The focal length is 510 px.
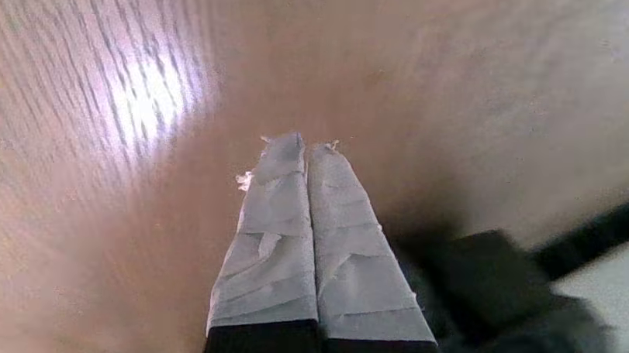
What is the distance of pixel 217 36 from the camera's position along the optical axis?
0.287 metres

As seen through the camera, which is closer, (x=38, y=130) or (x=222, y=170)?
(x=38, y=130)

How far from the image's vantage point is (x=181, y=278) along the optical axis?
477 mm

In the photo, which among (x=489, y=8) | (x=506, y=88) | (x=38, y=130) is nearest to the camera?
(x=38, y=130)

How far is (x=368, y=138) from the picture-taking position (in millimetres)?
469

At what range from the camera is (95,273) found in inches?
15.32

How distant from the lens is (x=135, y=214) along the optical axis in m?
0.363

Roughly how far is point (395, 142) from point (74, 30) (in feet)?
1.096

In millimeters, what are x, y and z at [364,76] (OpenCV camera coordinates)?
(38, -78, 400)

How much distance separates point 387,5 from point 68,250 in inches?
11.24

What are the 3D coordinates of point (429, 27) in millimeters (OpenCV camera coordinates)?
(87, -115, 401)

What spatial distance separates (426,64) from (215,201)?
21.1 centimetres

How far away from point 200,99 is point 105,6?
0.308 feet

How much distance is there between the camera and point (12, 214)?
0.961 ft

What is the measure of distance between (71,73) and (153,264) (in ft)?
0.740

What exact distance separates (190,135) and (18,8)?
0.143 meters

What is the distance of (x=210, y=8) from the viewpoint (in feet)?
0.885

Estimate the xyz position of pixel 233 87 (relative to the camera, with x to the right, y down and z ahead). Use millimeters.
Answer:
(-54, -58, 325)

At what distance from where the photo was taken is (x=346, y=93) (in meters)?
0.404

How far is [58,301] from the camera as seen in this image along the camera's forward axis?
1.275 ft

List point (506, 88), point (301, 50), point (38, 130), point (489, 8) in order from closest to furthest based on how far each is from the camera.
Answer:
point (38, 130)
point (301, 50)
point (489, 8)
point (506, 88)

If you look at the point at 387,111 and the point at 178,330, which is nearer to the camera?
the point at 387,111

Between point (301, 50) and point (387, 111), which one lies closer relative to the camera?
point (301, 50)
